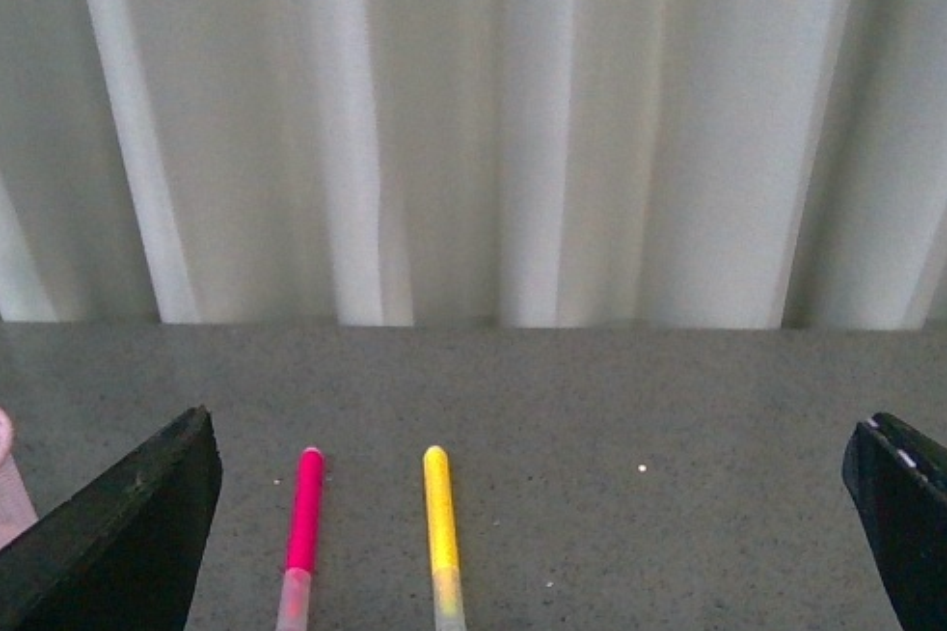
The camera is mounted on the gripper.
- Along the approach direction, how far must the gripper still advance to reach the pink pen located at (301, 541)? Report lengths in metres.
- ~0.220 m
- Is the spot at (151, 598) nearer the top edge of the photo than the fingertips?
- No
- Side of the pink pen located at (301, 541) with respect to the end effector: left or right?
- Left
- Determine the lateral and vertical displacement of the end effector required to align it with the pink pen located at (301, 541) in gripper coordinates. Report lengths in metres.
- 0.097 m to the left, 0.284 m down
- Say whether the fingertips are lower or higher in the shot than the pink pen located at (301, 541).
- Higher
